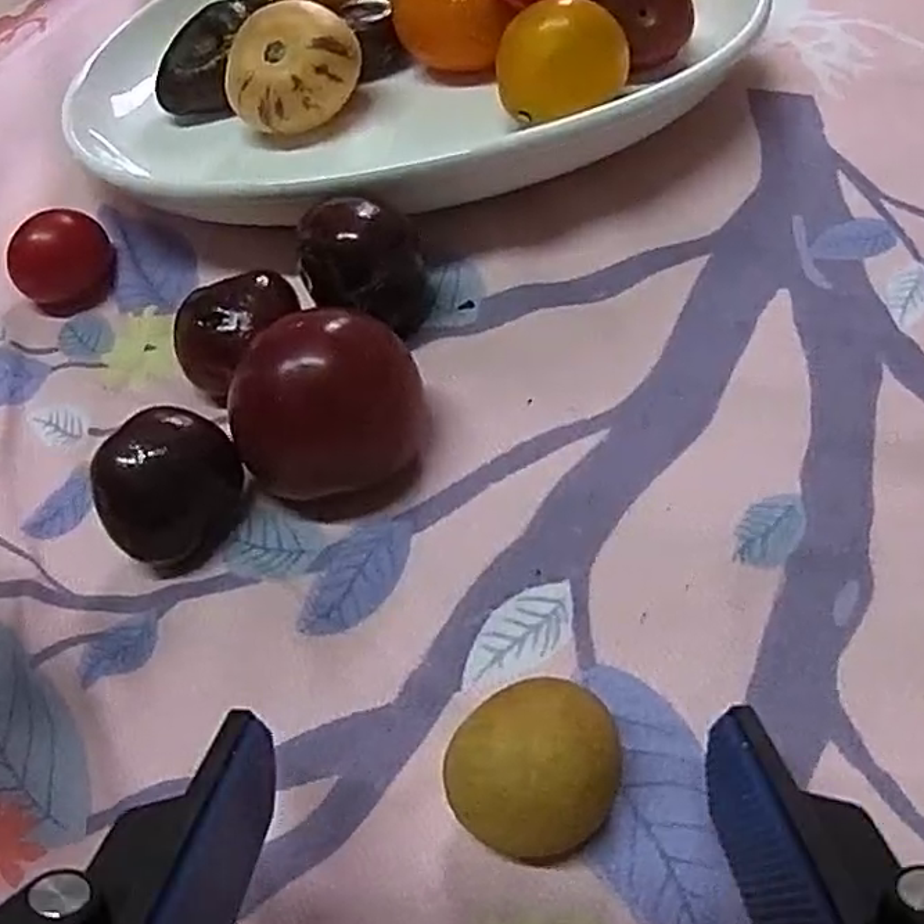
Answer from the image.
> In the camera view, does sliding the red tomato @ [61, 259] toward the small yellow fruit @ [532, 769] mean moving it left or right?
right
> If a tracker's offset is estimated x minus true x (rightward positive), and it put the estimate on the small yellow fruit @ [532, 769] when the truth was the red tomato @ [61, 259], is the offset negative or positive?
positive
> If this photo were flipped upside down, would the small yellow fruit @ [532, 769] appear above the red tomato @ [61, 259]?
yes
